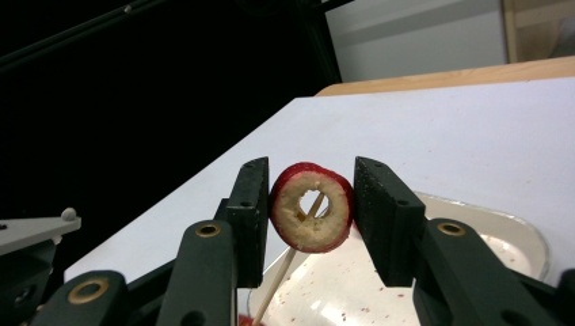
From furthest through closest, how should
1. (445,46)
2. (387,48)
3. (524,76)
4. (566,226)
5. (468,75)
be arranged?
(387,48) > (445,46) > (468,75) > (524,76) > (566,226)

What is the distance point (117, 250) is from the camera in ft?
1.367

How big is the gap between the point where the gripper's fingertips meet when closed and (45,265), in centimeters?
12.5

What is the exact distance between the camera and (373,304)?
0.187 metres

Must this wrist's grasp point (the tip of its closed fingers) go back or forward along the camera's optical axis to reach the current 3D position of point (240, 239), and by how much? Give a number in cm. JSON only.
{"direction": "back", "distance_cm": 4.0}

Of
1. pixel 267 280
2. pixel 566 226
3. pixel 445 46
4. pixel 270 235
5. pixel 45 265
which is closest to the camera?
pixel 45 265

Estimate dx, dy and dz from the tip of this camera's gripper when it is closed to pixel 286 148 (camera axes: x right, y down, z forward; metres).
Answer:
(-0.009, -0.028, 0.336)

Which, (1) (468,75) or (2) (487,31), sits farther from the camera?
(2) (487,31)

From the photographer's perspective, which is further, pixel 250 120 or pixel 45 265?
pixel 250 120

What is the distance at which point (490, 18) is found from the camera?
46.03 inches

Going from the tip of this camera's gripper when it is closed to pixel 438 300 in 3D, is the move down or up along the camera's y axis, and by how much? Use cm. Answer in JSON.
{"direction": "down", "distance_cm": 2.3}

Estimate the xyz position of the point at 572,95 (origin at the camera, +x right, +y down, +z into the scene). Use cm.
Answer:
(26.0, -6.1, 26.7)

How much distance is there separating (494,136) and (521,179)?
0.064 meters

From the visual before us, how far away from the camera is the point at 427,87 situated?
0.431 metres

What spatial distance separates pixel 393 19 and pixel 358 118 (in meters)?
1.188

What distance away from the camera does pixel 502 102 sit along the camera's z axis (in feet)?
0.996

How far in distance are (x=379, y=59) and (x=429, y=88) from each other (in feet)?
3.977

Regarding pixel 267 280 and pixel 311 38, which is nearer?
pixel 267 280

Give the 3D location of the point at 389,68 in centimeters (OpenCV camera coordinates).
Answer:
(52.2, -47.7, 149.3)

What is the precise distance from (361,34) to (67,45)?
1.238 m

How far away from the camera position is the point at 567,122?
243 millimetres

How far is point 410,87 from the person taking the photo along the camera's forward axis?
456mm

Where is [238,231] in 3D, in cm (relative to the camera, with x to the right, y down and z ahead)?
(-1.2, 1.7, 7.2)

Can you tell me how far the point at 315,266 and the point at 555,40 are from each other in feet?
4.748

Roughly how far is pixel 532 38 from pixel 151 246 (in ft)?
4.896

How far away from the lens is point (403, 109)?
15.16 inches

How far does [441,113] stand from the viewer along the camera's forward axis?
1.107ft
